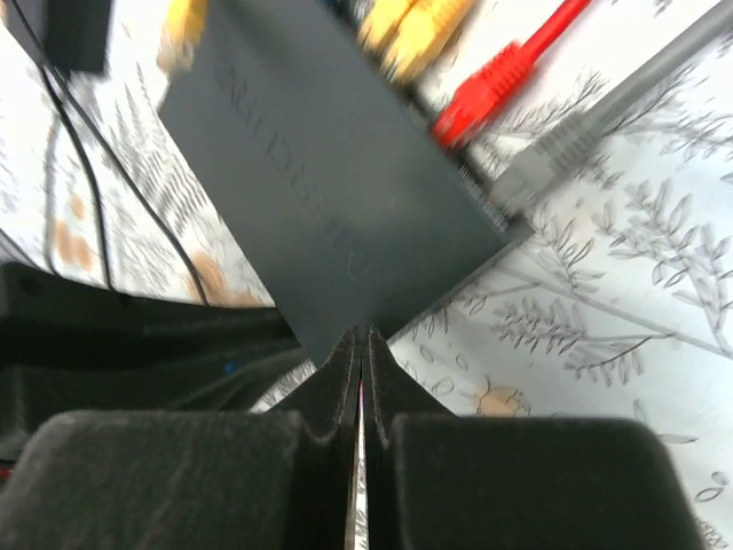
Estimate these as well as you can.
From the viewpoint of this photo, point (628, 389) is 0.139 metres away.
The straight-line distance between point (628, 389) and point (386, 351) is 0.079 metres.
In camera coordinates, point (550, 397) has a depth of 0.155 metres.
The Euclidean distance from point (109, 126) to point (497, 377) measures 0.296 metres.
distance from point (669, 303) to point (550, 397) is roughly 0.049 metres
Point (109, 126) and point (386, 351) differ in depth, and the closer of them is point (386, 351).
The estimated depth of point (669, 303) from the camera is 0.128 metres.
